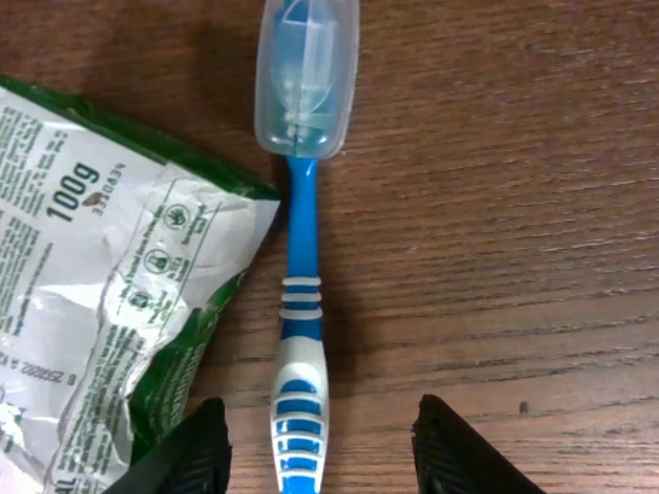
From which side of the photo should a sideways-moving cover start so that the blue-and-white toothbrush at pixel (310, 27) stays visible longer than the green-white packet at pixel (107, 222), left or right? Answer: Left
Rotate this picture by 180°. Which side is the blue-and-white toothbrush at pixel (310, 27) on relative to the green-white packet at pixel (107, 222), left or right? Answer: Left
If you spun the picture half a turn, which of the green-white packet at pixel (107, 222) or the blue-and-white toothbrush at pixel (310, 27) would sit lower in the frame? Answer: The blue-and-white toothbrush
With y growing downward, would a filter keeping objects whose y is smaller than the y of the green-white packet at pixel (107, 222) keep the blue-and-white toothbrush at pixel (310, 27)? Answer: Yes
